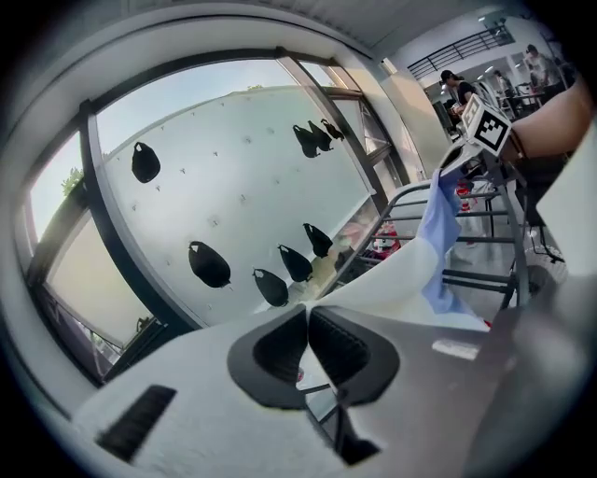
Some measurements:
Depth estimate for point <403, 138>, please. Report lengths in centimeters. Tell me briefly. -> The range from the camera to point <403, 138> is 136.9 centimeters.
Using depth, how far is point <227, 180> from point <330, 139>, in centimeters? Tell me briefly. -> The distance from point <227, 180> to point <330, 139> is 88.7 centimeters.
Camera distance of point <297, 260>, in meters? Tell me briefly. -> Point <297, 260> appears at a camera distance of 0.826 meters.
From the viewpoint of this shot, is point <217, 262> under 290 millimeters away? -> nope
